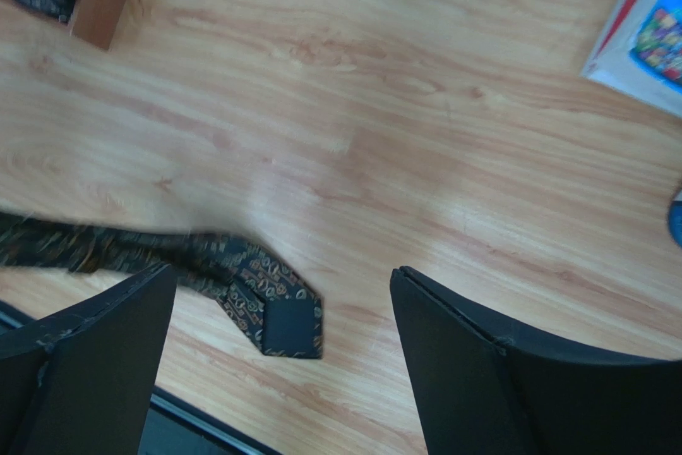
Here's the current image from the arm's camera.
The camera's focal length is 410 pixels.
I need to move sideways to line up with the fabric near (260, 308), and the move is 2.0 cm left.
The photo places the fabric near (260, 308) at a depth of 38.5 cm.
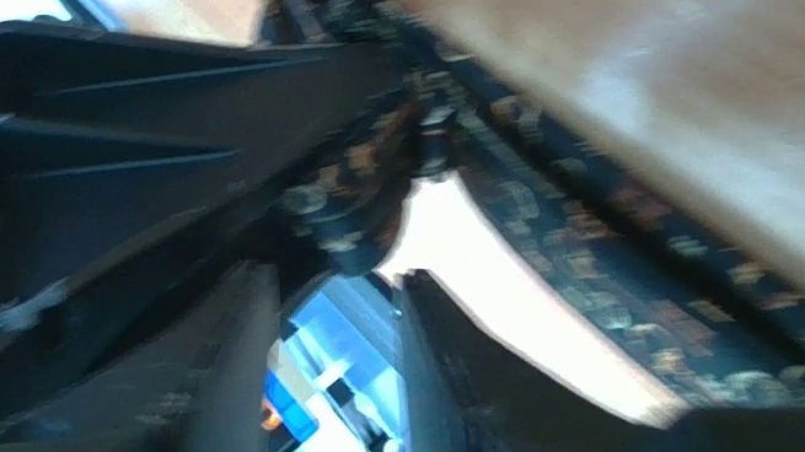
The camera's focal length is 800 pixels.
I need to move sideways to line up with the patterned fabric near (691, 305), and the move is 5.4 cm right.
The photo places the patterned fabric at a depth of 11.9 cm.
